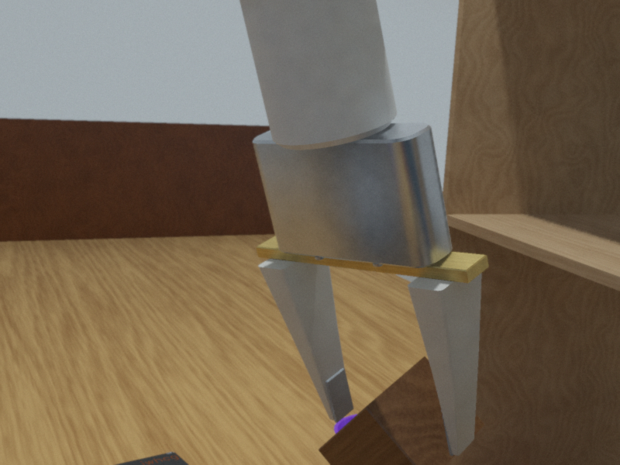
Question: Compared with the spot at pixel (404, 308), is the block at pixel (396, 426) closer to the camera?
Answer: yep

Question: So how far away from us is the spot at pixel (129, 318) in this picture in inches? Number only.
Answer: 44.8

Question: What's the 3D distance the block at pixel (396, 426) to the spot at pixel (66, 313) in inches? Number only.
Answer: 32.8

Question: Could you check which is nearer to the camera, the spot at pixel (32, 330) or the spot at pixel (516, 433)?
Answer: spot at pixel (516, 433)

